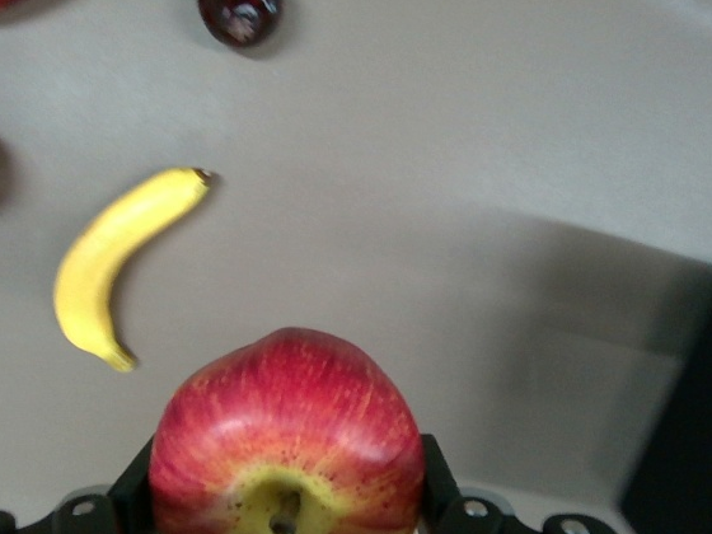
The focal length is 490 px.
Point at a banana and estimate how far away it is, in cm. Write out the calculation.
Pixel: (111, 263)
Edge pixels: (83, 350), (156, 174)
Span in the image = sqrt((156 - 83)^2 + (350 - 174)^2) = 191 px
Real span ≈ 16.4 cm
Distance from the camera = focal length * real span / span in the image = 490 * 16.4 / 191 = 42.1 cm
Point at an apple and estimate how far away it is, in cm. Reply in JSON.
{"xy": [286, 460], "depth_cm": 11.0}
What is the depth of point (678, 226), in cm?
43.6
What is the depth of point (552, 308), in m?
0.449
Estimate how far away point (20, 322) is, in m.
0.436
